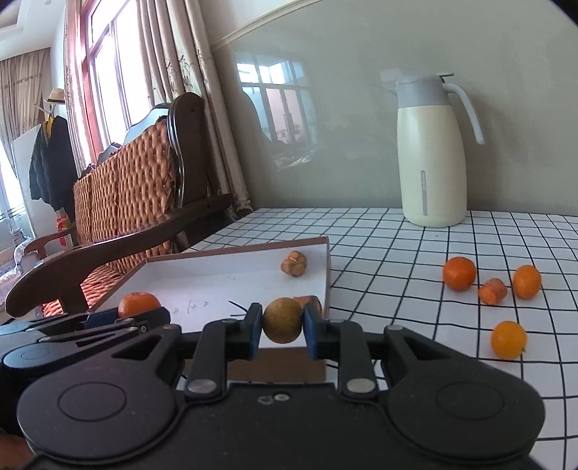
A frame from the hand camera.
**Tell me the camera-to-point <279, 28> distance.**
542 millimeters

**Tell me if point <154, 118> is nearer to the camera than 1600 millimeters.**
yes

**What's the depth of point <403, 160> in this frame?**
428 millimeters

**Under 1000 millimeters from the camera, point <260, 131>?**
yes

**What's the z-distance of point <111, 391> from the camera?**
47 millimeters

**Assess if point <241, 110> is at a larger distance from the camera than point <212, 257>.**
yes

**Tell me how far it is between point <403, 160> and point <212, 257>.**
367 millimeters

